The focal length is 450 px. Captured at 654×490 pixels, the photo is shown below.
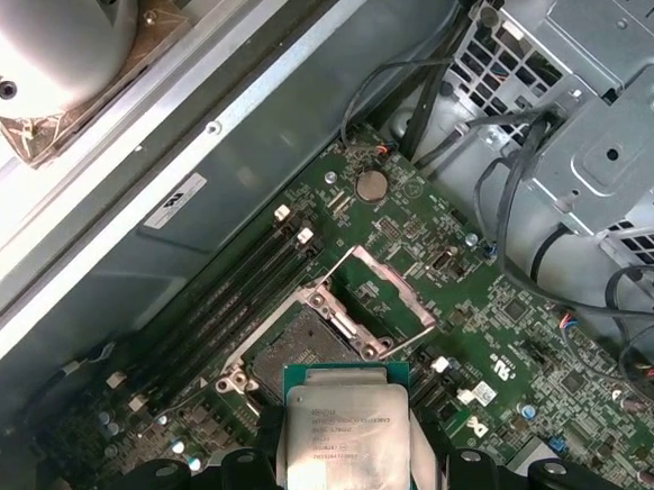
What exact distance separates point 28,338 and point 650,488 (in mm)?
360

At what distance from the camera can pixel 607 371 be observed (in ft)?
0.933

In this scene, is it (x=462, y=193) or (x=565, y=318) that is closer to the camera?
(x=565, y=318)

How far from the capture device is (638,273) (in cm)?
30.5

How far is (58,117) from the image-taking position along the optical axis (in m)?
0.317

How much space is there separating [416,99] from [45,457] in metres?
0.337

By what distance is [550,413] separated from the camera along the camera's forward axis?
0.283m

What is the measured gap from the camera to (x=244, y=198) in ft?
0.835

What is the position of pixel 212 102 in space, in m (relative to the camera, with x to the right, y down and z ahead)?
(-0.038, -0.047, 0.148)

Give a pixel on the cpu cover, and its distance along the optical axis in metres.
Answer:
(392,280), 0.291 metres

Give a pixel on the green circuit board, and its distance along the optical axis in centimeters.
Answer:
[506,315], 28.8 centimeters

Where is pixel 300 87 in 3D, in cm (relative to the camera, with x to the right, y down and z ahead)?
(-1.1, -6.8, 19.4)

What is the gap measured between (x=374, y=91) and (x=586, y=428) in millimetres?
255

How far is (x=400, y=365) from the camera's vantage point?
16.7 cm

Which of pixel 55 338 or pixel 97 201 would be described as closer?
pixel 97 201

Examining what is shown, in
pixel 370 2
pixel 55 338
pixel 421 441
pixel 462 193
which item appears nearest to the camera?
pixel 421 441

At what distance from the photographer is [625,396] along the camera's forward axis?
11.13 inches

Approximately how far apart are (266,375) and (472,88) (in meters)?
0.230

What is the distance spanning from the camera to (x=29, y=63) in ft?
0.908
